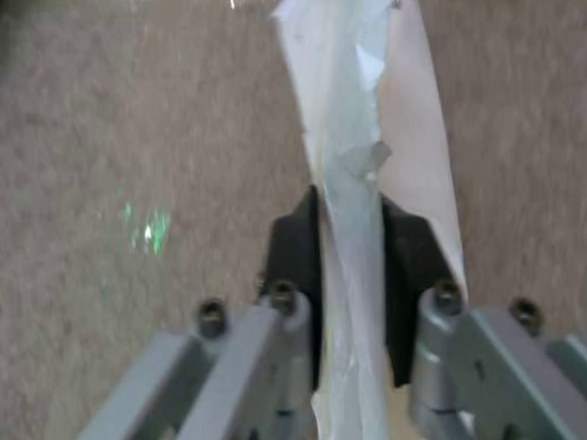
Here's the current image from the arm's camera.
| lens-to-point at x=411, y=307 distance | 3.3 inches |
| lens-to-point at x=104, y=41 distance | 9.2 inches |
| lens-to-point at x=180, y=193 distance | 7.6 inches |
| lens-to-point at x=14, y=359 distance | 7.2 inches |
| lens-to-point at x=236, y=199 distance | 7.3 inches |
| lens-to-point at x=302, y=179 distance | 7.3 inches |
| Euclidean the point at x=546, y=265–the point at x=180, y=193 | 7.1 inches |
